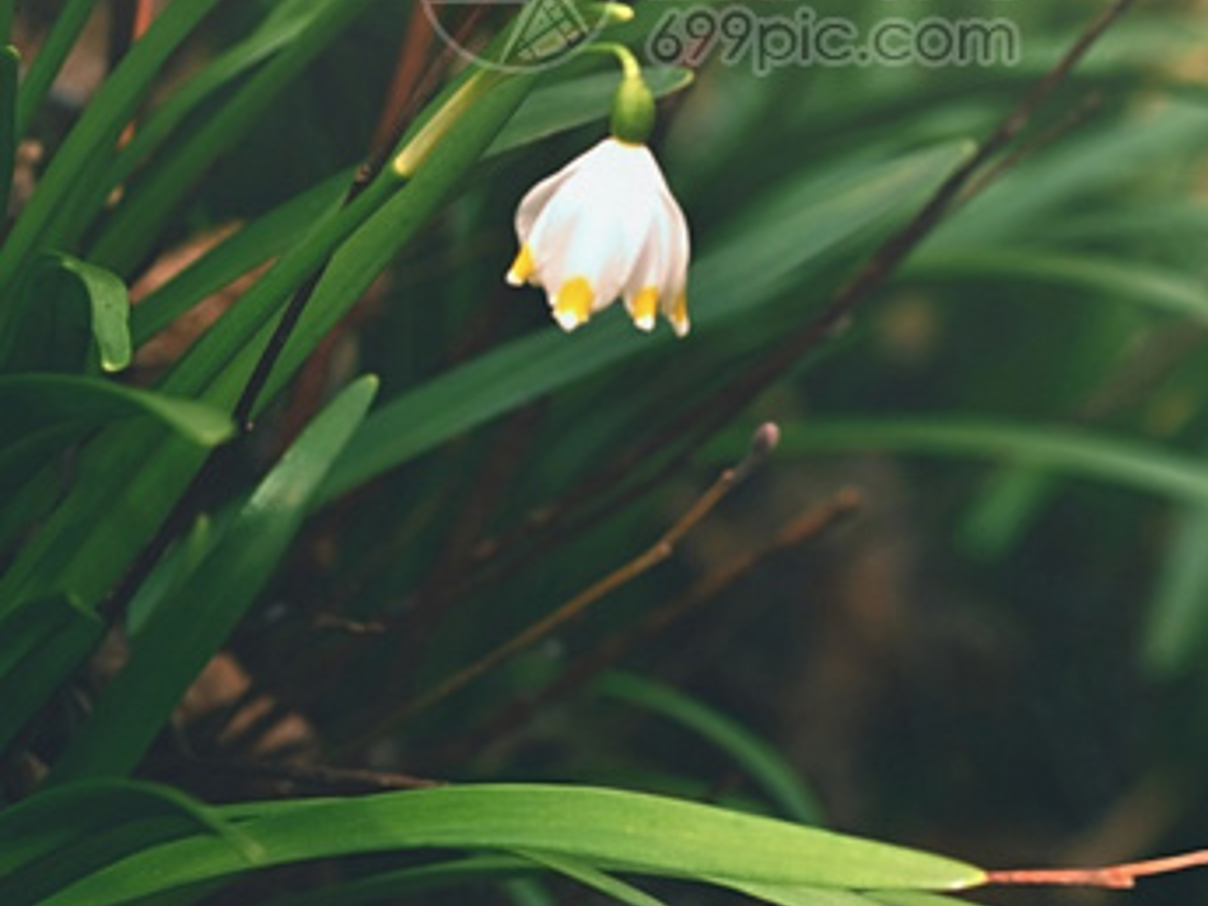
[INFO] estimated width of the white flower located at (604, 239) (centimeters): 2
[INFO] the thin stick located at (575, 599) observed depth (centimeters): 42
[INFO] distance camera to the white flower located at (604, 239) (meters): 0.38
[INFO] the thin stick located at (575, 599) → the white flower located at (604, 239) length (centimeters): 6
